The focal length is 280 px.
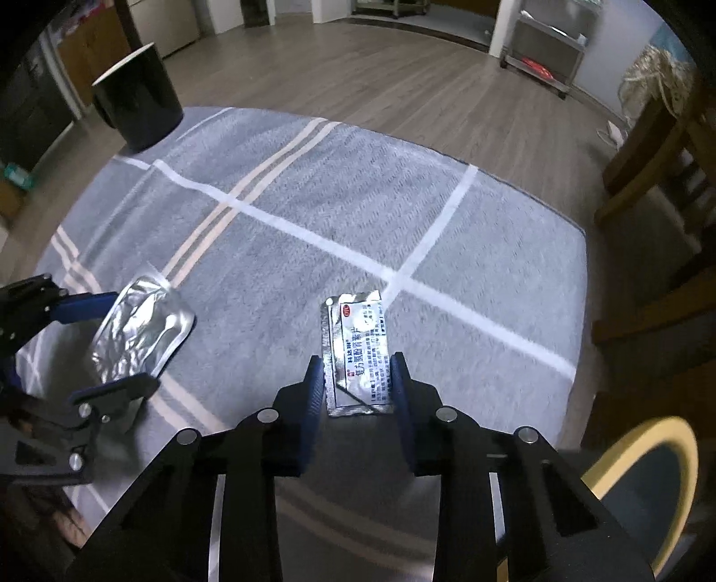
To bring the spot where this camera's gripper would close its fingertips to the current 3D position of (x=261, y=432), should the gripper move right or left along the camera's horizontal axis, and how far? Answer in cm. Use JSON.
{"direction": "left", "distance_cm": 2.9}

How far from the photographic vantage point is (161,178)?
0.18m

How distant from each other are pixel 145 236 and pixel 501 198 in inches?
10.51

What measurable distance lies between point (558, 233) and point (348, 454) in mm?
196

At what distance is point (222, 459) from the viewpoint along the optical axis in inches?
2.43

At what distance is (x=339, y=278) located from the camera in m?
0.15

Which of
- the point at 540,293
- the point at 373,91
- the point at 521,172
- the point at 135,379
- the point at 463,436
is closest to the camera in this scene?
the point at 463,436

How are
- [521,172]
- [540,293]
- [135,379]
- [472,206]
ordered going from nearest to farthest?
[135,379] → [540,293] → [472,206] → [521,172]

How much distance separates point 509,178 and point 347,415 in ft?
1.93

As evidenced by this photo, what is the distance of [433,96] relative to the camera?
2.056 ft

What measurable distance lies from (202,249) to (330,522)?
17.4 centimetres

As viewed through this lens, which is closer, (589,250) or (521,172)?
(589,250)

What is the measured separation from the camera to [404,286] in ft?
0.48

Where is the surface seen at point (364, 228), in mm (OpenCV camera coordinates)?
(3, -39, 159)

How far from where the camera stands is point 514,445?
62 millimetres

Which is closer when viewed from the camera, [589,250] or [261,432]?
[261,432]

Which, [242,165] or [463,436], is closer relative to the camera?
[463,436]

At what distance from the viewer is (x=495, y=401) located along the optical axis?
0.12 m

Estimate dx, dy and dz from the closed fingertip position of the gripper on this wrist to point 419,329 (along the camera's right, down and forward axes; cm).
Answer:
(3.0, -2.0, 0.6)

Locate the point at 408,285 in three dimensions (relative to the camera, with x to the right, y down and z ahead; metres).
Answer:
(0.026, -0.005, 0.145)

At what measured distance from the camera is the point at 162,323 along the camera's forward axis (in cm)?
13.6

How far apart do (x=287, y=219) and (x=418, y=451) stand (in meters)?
0.15

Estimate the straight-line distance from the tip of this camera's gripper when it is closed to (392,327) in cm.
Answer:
2.7

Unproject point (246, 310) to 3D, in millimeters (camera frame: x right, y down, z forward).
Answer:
(-61, 8, 142)

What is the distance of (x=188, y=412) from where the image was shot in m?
0.12

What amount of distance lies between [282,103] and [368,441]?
82.1 cm

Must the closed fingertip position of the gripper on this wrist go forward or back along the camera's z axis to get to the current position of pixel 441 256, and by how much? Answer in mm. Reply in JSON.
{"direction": "forward", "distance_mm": 22}
